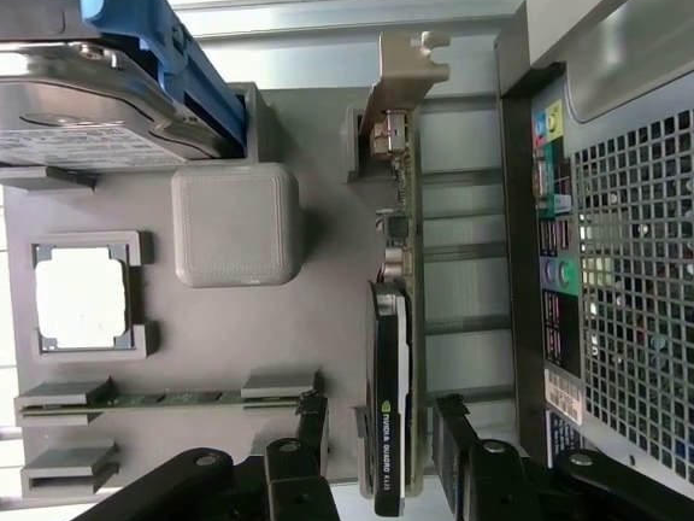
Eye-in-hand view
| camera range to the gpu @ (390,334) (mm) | 176 |
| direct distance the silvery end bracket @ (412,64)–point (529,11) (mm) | 100 |
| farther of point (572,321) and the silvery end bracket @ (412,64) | point (572,321) |
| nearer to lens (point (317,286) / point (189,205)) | point (189,205) |
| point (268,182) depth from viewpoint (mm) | 110 |
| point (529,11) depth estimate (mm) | 194 |
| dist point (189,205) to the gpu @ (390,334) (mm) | 93 |
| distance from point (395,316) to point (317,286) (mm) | 84 |
